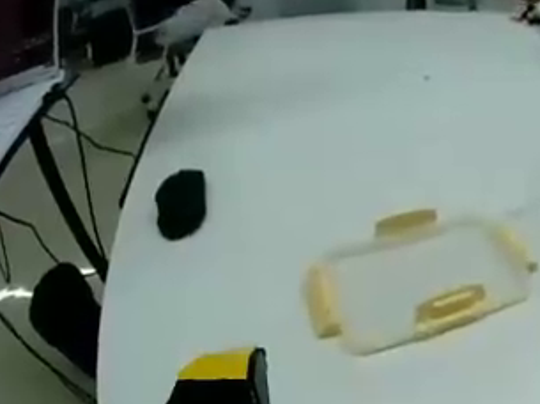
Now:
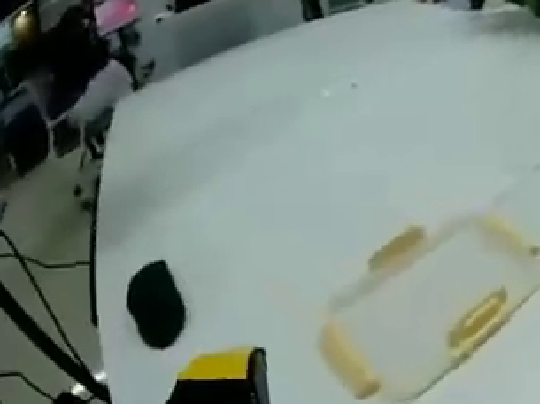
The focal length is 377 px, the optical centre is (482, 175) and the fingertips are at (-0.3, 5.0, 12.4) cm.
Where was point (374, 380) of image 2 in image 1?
[335, 324]
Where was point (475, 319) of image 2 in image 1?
[446, 304]
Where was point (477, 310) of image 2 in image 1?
[450, 296]
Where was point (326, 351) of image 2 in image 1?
[307, 288]
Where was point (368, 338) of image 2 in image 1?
[348, 289]
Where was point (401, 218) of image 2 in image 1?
[418, 200]
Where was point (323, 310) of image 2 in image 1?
[319, 256]
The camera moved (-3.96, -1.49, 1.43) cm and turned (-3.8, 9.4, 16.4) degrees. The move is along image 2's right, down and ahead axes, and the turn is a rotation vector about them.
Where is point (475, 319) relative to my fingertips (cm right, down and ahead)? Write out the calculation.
Same point in image 1: (446, 304)
Lens distortion: small
Corrected for the turn = (446, 304) rotated by (3.8, -9.4, -16.4) degrees = (419, 293)
Parallax in x = 419 − 475 = -56 px
Pixels from centre = 419 − 482 = -63 px
Depth = (focal length × move right − pixels from centre × move ahead) ÷ parallax = (377 × (-3.96) − (-63) × 1.43) ÷ (-56) = (-1492.92 − (-90.09)) ÷ (-56) = -1402.83 ÷ (-56) = 25.1 cm
Right of the camera ≈ -0.5 cm
Down from the camera ≈ 10.1 cm
Offset = (right, down, depth) − fingertips = (-0.5, 10.1, 25.1) − (-0.3, 5.0, 12.4) = (-0.2, 5.1, 12.7) cm
Between the fingers? no
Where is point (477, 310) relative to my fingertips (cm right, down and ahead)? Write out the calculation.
Same point in image 1: (450, 296)
Lens distortion: small
Corrected for the turn = (450, 296) rotated by (3.8, -9.4, -16.4) degrees = (421, 284)
Parallax in x = 421 − 477 = -56 px
Pixels from centre = 421 − 482 = -61 px
Depth = (focal length × move right − pixels from centre × move ahead) ÷ parallax = (377 × (-3.96) − (-61) × 1.43) ÷ (-56) = (-1492.92 − (-87.23)) ÷ (-56) = -1405.69 ÷ (-56) = 25.1 cm
Right of the camera ≈ -0.4 cm
Down from the camera ≈ 9.4 cm
Offset = (right, down, depth) − fingertips = (-0.4, 9.4, 25.1) − (-0.3, 5.0, 12.4) = (-0.1, 4.4, 12.7) cm
Between the fingers? no
